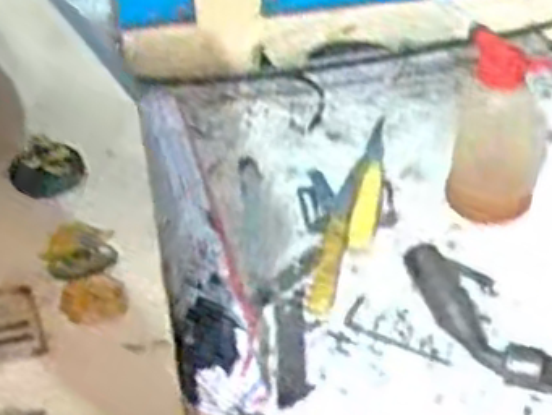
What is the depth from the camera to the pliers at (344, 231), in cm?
68.5
